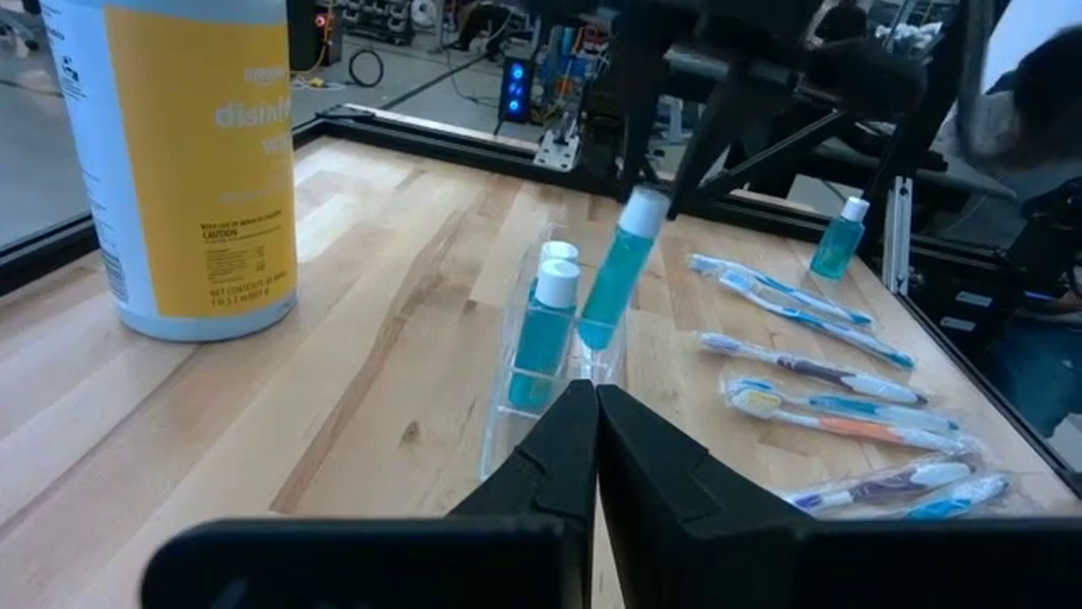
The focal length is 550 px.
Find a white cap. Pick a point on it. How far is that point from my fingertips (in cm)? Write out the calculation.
Where the fingertips would meet: pixel (596, 406), depth ≈ 11.0 cm
White cap: pixel (648, 203), depth ≈ 28.1 cm
Ahead = object depth - fingertip depth = 28.1 - 11.0 = 17.1 cm
Right of the fingertips ≈ 4.2 cm
Down from the fingertips ≈ -7.4 cm
Total distance = √(ahead² + right² + down²) = √(17.1² + 4.2² + (-7.4)²) = 19.1 cm
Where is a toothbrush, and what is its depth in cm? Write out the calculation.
Pixel: (847, 379)
Opposite edges: (699, 336), (927, 401)
Span in the image = √((927 - 699)² + (401 - 336)²) = 237 px
True span ≈ 19.1 cm
Depth = focal length × true span / span in the image = 550 × 19.1 / 237 = 44.3 cm
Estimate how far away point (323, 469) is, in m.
0.285
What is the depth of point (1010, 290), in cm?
73.4
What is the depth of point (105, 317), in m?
0.350
